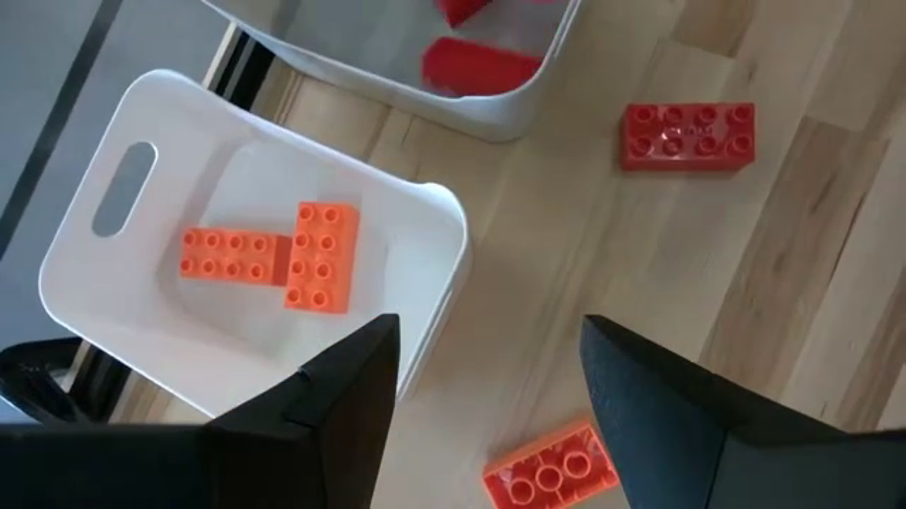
Query: TCP to the red block seen at <681, 136>, side/vertical/depth components? Answer in centimetres.
Result: Right by 10.6cm, up by 3.4cm, forward by 14.9cm
Query: Do you need to move left to be aligned with the orange block seen at <322, 256>? (Y/N)
Result: Y
Query: Which do the jaws come closer to, the white bin seen at <205, 334> or the orange-red block seen at <558, 471>?
Result: The orange-red block
Query: Please estimate how far the orange block seen at <322, 256> lies ahead of the gripper tips along its pointing axis. Answer in centimetres.
Result: About 14.9cm
